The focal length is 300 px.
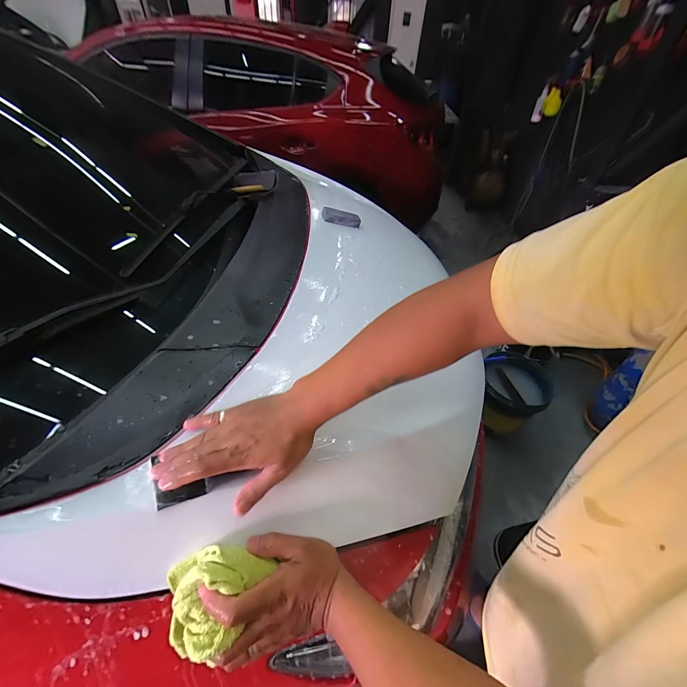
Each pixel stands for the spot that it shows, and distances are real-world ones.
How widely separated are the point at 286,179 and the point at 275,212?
29.9cm

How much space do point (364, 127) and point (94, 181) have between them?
1822mm

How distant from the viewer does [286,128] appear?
228.9cm

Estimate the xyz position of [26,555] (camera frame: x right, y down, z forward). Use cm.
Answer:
(-29.9, 20.0, 28.2)

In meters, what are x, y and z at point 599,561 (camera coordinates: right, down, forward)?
(0.217, 0.185, 0.254)

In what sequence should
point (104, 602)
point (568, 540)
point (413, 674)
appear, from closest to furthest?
point (413, 674) < point (568, 540) < point (104, 602)

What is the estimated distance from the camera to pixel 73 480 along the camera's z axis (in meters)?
0.32

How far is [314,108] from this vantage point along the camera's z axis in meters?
1.96

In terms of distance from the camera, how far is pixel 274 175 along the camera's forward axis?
3.017 ft

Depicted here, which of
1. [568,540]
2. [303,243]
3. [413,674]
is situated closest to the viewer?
[413,674]

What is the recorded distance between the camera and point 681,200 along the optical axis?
195 millimetres

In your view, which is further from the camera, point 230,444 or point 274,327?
point 274,327

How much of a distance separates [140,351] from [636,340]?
64.9 cm

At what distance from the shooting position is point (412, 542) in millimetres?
448

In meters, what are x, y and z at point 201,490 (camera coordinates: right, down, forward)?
(-0.161, 0.167, 0.340)

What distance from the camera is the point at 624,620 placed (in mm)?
236

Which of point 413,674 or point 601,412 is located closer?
point 413,674

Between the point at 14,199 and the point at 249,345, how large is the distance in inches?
79.74

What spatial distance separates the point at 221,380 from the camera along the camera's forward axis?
0.43 metres

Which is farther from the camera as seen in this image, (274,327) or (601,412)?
(601,412)

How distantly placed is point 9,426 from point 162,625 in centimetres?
29.5

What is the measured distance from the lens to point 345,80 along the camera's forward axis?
224.9cm

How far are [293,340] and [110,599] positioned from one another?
373mm
